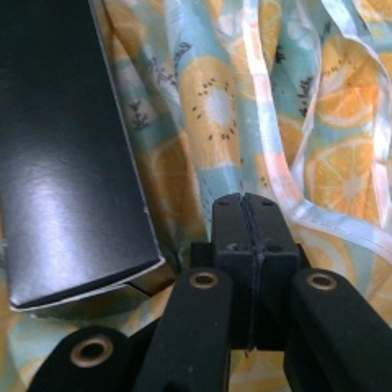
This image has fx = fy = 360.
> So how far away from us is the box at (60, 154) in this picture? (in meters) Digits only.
0.13
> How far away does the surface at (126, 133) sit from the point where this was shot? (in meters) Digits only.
0.13
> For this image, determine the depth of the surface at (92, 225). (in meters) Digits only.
0.12
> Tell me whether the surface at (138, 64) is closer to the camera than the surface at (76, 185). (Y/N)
N.
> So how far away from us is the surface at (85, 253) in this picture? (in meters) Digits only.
0.12
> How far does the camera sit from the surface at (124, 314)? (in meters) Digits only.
0.13
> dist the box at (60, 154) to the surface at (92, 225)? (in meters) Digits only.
0.03
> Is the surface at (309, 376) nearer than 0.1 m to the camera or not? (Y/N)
Y.
